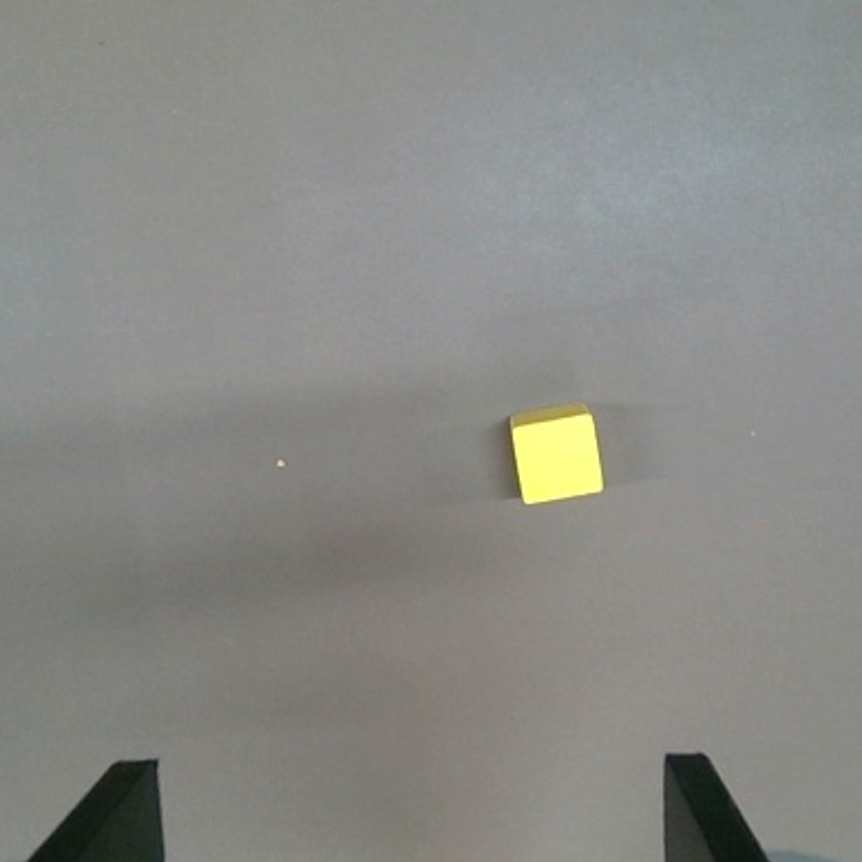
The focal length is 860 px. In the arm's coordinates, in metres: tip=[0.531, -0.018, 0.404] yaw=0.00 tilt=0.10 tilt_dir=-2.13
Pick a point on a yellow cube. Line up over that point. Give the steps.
Yellow cube: pixel (553, 456)
Spot straight below the gripper: (480, 425)
Error right in the image ≈ 0.047 m
Error up in the image ≈ -0.015 m
Image right, in the arm's axes = (cos(yaw), sin(yaw)) = (cos(0.00), sin(0.00)) = (1.000, 0.000)
Image up, in the arm's axes = (-sin(yaw), cos(yaw)) = (0.000, 1.000)
Move = error right · image right + error up · image up = 0.047 · (1.000, 0.000) + (-0.015) · (0.000, 1.000) = (0.047, -0.015) m
Target = tip + move = (0.531, -0.018) + (0.047, -0.015) = (0.578, -0.033) m
Distance to move = √(0.047² + (-0.015)²) = 0.049 m
Lined up before the move (within 0.02 m)? 0.049 ≥ 0.02, so no
